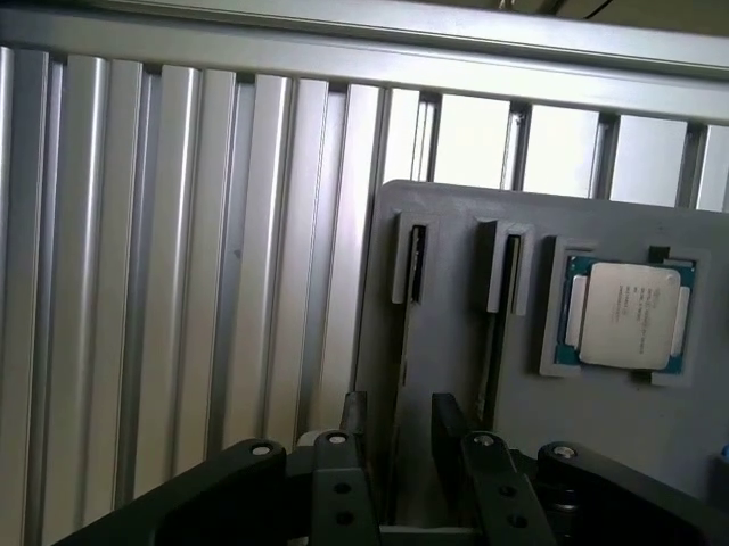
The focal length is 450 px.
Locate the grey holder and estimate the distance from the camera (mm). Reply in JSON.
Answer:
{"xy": [456, 226], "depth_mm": 191}

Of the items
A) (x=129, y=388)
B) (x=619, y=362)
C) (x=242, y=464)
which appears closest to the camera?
(x=242, y=464)

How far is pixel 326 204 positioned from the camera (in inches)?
7.77

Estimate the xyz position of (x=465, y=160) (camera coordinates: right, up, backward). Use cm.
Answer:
(4.4, 5.1, -19.5)

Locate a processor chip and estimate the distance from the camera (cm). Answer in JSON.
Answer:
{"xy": [631, 314], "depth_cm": 17.9}

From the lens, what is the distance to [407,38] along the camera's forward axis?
7.58 inches

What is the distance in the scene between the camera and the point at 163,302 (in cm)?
19.7

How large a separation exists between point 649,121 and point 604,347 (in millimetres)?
102

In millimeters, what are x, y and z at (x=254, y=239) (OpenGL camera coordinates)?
(-48, 17, -196)

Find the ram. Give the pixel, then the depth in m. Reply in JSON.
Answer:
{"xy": [404, 342], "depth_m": 0.168}

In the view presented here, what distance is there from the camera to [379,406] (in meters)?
0.198

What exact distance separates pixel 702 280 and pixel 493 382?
9.7 cm

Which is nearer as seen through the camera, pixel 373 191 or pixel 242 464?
pixel 242 464

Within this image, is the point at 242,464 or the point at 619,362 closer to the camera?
the point at 242,464

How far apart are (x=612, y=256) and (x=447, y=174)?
0.260 ft

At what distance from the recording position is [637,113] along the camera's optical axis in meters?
0.196

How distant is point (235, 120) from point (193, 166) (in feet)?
0.090

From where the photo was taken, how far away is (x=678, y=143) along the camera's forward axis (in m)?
0.195

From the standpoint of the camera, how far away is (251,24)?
0.193 m

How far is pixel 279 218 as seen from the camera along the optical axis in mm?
198
